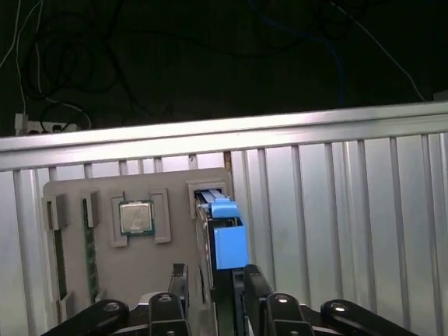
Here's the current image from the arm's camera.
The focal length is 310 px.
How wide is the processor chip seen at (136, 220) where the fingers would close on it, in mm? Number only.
33
